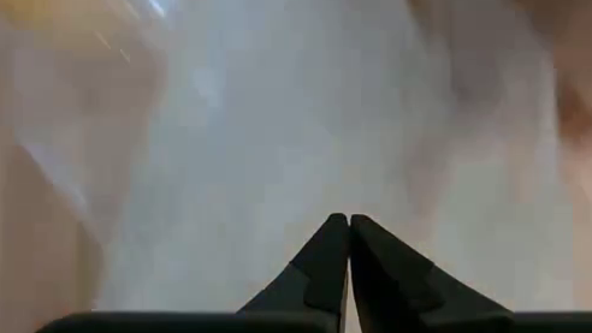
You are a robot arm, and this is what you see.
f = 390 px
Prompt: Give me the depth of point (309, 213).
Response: 268 mm

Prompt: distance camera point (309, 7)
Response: 330 mm

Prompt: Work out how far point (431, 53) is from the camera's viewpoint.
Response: 305 mm

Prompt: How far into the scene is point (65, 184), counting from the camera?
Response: 289 mm

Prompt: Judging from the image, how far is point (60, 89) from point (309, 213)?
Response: 222 mm

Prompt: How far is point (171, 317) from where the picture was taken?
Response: 36 mm

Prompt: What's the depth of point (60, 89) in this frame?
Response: 319 mm

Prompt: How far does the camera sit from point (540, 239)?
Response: 250 mm

